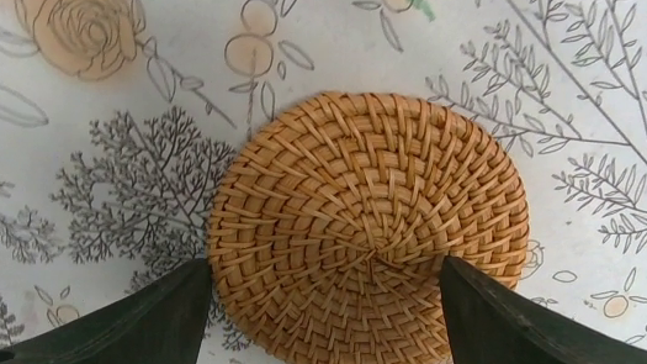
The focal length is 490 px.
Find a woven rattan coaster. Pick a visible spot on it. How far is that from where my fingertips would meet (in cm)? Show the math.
Where the fingertips would meet: pixel (324, 269), depth ≈ 14.9 cm
Woven rattan coaster: pixel (367, 232), depth ≈ 14.6 cm
Ahead = object depth - fingertip depth = 14.6 - 14.9 = -0.3 cm
Right of the fingertips ≈ 1.3 cm
Down from the fingertips ≈ -1.1 cm
Distance = √(ahead² + right² + down²) = √((-0.3)² + 1.3² + (-1.1)²) = 1.7 cm
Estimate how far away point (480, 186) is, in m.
0.14
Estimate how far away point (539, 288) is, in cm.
16.6
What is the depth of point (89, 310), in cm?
15.6
